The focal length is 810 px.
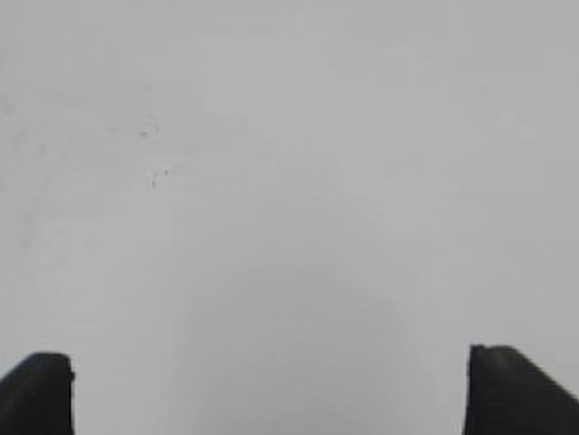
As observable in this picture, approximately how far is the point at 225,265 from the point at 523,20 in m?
0.29

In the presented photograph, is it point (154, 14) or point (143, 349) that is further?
point (154, 14)

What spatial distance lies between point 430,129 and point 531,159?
0.201 feet

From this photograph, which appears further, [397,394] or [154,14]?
[154,14]

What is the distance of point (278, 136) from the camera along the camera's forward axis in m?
0.48

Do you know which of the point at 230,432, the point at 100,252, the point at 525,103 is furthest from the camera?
the point at 525,103

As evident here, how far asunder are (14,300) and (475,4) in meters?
0.37

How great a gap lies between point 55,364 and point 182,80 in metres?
0.41

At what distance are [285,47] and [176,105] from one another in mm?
88

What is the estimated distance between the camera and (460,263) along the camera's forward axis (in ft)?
1.42

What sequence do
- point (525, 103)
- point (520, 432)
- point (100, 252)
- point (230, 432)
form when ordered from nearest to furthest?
point (520, 432) → point (230, 432) → point (100, 252) → point (525, 103)

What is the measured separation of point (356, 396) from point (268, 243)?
0.10 m

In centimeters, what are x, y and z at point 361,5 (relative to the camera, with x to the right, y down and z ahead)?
(4.9, -14.5, 56.4)

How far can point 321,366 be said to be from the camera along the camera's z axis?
0.39 meters

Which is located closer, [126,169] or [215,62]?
[126,169]

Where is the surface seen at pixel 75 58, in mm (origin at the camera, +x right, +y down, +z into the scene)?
(-135, -100, 515)

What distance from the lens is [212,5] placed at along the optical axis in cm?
55.5

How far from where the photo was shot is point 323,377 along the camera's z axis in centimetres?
38.6

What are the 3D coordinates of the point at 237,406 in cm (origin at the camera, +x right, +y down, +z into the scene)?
(-2.4, 8.8, 37.5)

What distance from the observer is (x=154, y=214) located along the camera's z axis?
0.44m

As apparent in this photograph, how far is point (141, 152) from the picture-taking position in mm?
469

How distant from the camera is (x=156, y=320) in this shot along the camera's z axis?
40.1cm

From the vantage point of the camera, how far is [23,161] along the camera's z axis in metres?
0.46
